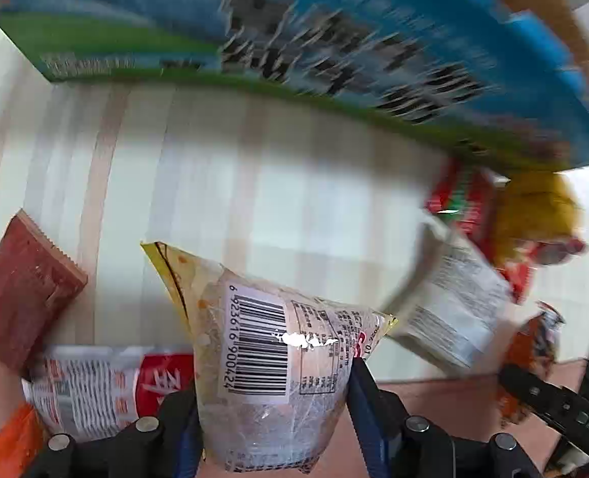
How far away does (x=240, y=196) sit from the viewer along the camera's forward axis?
19.9 cm

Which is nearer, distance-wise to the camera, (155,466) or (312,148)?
(155,466)

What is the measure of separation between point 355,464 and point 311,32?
0.26 m

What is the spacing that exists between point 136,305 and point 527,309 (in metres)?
0.34

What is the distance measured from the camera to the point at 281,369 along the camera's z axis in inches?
3.55

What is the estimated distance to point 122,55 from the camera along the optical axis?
136 millimetres

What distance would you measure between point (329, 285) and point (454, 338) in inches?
3.70

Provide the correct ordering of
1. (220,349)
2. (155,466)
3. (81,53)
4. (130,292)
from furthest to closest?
(130,292)
(81,53)
(220,349)
(155,466)

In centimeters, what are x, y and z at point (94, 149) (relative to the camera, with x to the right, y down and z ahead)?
(-13.3, -6.6, 17.5)

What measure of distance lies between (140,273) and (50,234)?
0.247 feet

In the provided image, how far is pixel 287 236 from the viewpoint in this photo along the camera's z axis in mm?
206

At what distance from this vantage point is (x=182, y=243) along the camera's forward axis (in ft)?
0.62

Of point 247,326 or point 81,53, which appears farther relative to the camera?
point 81,53

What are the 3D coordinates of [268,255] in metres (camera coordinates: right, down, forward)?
(-0.017, 0.011, 0.203)

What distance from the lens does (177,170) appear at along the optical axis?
0.19 m

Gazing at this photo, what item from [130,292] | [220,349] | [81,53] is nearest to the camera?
[220,349]

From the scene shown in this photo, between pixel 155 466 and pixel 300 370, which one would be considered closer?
pixel 155 466

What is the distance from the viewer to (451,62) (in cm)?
11.1

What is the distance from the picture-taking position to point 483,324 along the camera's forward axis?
181mm

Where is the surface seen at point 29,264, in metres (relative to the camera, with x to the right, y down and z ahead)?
(-0.151, 0.008, 0.130)

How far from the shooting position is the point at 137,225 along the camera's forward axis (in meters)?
0.18

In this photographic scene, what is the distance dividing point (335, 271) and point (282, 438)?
0.14 meters

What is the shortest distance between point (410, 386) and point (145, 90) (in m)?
0.28
